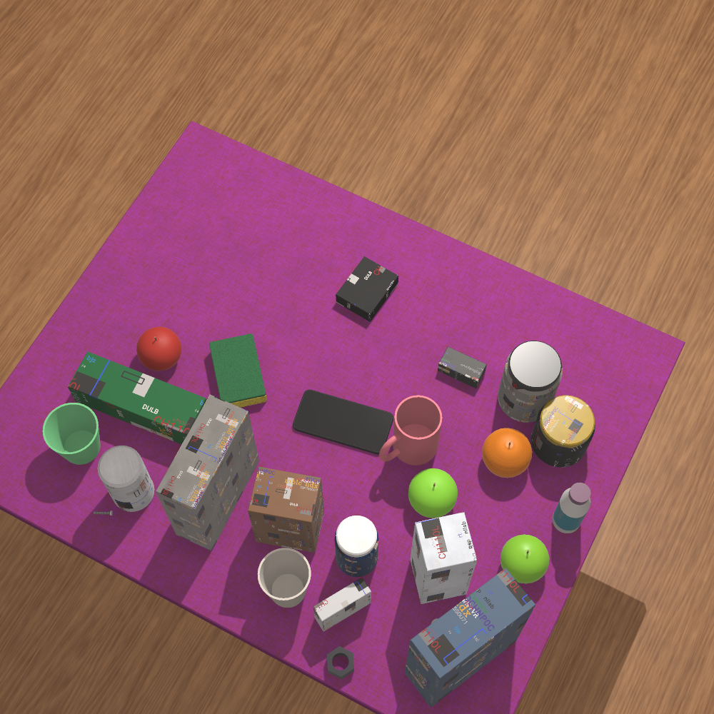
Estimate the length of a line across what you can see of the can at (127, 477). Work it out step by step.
True size ≈ 6.3 cm
Opposite edges: (106, 488), (146, 469)
Apparent size = √((146 - 106)² + (488 - 469)²) = 44 px
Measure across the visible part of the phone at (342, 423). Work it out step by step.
True size ≈ 7.1 cm
Opposite edges: (337, 442), (349, 400)
Apparent size = √((349 - 337)² + (442 - 400)²) = 44 px
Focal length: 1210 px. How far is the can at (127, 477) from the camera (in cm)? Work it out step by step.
Depth = focal length × true size / apparent size = 1210 × 6.3 / 44 = 173.2 cm
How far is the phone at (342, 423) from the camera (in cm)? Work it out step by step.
Depth = focal length × true size / apparent size = 1210 × 7.1 / 44 = 195.2 cm
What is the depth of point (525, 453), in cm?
185.0
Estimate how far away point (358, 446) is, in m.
1.913
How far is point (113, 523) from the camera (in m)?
1.870
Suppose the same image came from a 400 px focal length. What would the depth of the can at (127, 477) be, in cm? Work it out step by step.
Depth = focal length × true size / apparent size = 400 × 6.3 / 44 = 57.3 cm
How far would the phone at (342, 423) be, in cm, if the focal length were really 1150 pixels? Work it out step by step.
Depth = focal length × true size / apparent size = 1150 × 7.1 / 44 = 185.6 cm
